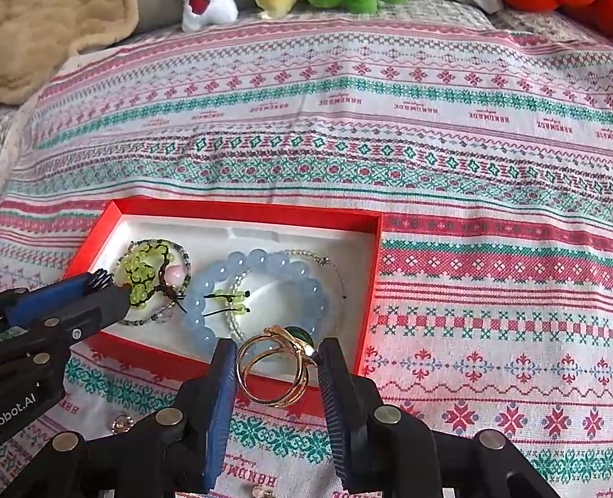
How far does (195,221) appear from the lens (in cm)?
20.7

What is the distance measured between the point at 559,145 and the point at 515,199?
10.4cm

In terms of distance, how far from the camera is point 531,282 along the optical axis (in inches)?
7.40

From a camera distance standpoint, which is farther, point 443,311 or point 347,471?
point 443,311

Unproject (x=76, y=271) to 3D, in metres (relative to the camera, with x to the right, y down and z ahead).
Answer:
(-0.144, 0.013, 0.186)

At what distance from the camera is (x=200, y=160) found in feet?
0.958

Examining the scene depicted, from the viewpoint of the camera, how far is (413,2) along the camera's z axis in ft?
1.690

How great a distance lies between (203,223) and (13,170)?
0.457 m

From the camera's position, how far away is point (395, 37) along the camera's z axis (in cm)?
33.7

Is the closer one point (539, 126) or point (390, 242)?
point (390, 242)

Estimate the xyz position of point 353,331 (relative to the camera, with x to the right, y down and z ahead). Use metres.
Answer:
(0.021, 0.037, 0.154)

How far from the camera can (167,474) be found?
0.059m

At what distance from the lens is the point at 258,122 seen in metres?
0.317

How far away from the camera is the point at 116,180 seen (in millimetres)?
294

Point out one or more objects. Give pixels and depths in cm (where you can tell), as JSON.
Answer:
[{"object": "blue bead bracelet", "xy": [256, 297]}, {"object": "red box", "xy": [234, 211], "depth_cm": 19.8}, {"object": "dark green stone", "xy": [277, 366], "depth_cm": 13.9}]

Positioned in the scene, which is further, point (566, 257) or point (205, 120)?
point (205, 120)

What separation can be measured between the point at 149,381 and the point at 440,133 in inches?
11.58

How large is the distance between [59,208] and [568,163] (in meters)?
0.496
